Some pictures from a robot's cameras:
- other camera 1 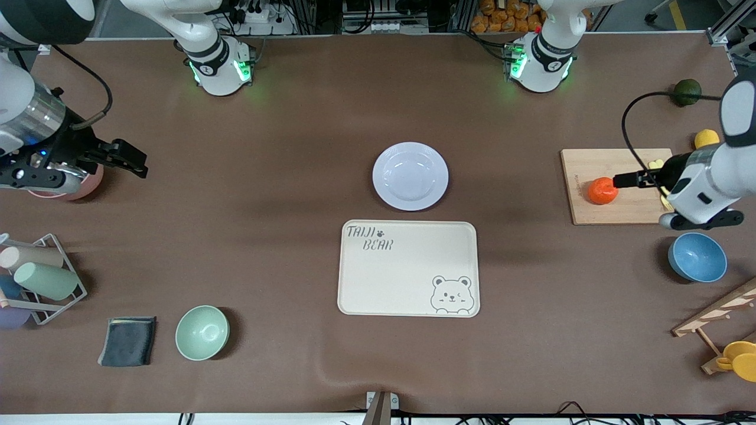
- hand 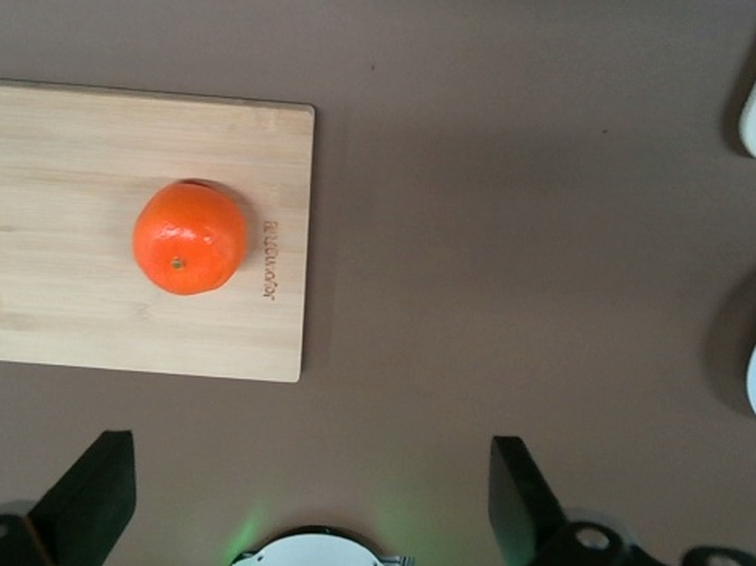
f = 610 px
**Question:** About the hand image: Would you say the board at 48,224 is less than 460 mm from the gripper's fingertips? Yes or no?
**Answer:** Yes

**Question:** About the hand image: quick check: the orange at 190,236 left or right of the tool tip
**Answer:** Left

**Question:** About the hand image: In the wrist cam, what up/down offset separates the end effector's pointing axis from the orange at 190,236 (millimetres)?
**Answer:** Up 45 mm

